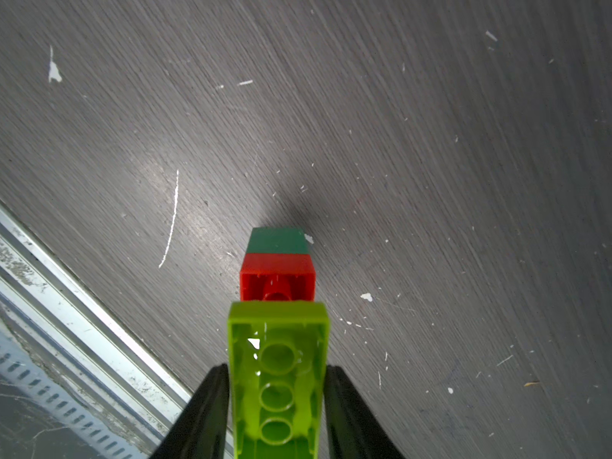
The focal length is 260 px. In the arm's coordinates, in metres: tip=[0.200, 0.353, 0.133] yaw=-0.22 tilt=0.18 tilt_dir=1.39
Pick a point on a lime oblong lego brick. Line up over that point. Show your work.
Lime oblong lego brick: pixel (277, 357)
Where the gripper would land: (283, 378)
Gap right in the picture ≈ -0.002 m
Gap up in the picture ≈ 0.019 m
Picture right, in the arm's axes = (cos(yaw), sin(yaw)) = (cos(-0.22), sin(-0.22)) = (0.976, -0.218)
Picture up, in the arm's axes = (-sin(yaw), cos(yaw)) = (0.218, 0.976)
Move = gap right · picture right + gap up · picture up = -0.002 · (0.976, -0.218) + 0.019 · (0.218, 0.976) = (0.002, 0.019) m
Target = tip + move = (0.200, 0.353) + (0.002, 0.019) = (0.202, 0.372) m
Distance to move = √(0.002² + 0.019²) = 0.019 m
Lined up before moving (within 0.02 m)? 0.019 < 0.02, so yes
